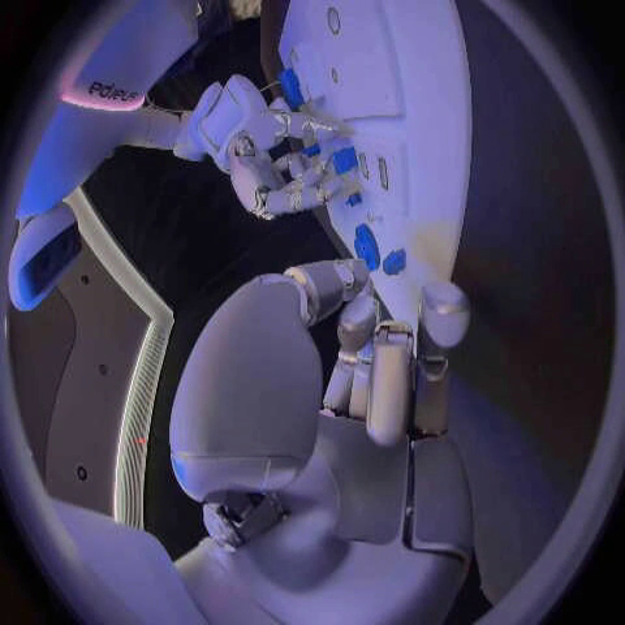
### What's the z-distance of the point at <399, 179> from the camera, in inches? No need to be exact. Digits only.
5

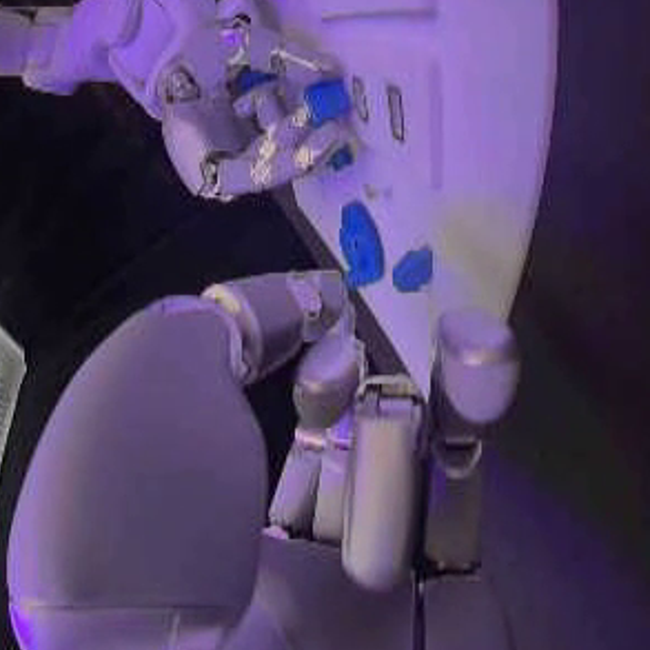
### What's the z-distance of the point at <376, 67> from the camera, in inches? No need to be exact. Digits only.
6

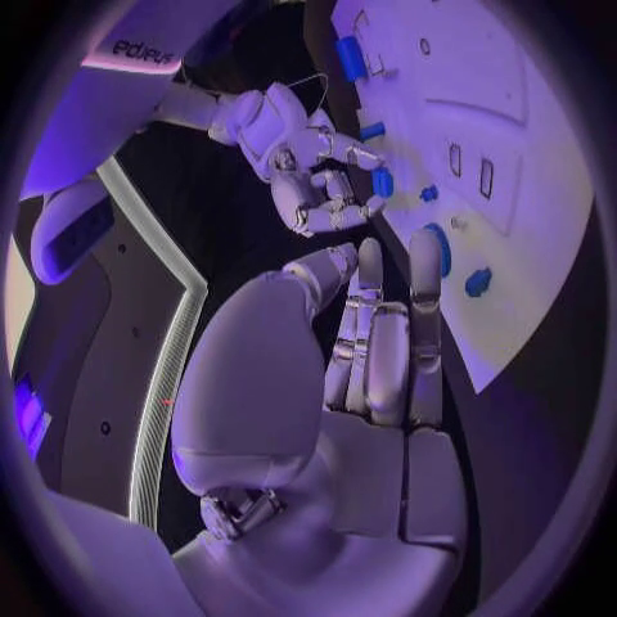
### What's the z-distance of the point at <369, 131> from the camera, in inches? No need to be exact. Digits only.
8

